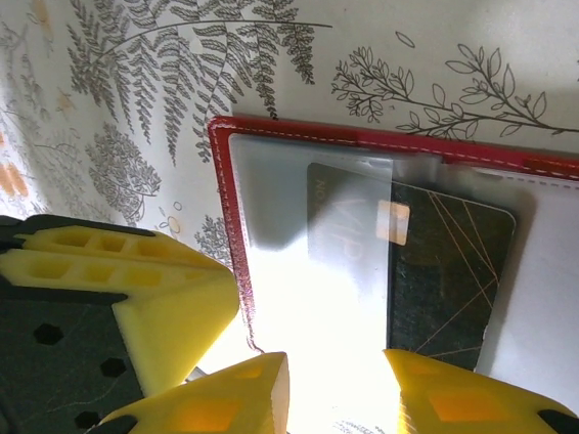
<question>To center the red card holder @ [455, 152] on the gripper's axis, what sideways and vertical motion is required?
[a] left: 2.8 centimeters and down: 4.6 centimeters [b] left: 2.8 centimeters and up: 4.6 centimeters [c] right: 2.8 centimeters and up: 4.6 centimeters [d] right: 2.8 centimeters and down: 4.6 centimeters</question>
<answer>c</answer>
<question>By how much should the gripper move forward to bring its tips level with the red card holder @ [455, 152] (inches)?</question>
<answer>0.8 inches</answer>
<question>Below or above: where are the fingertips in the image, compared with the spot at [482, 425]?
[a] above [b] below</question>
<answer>a</answer>
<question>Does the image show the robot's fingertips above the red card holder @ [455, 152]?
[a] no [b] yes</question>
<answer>a</answer>
